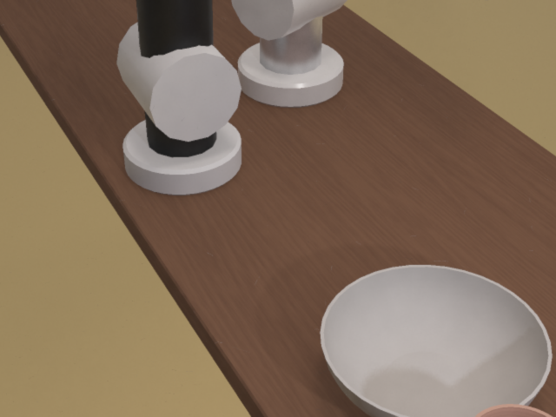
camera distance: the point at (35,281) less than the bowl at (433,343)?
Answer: Nope
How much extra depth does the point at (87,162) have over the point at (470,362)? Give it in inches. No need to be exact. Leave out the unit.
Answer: 12
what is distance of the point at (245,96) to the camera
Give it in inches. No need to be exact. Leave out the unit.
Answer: 50
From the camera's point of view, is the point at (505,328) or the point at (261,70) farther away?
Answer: point at (261,70)
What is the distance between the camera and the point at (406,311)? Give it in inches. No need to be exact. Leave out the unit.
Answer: 35
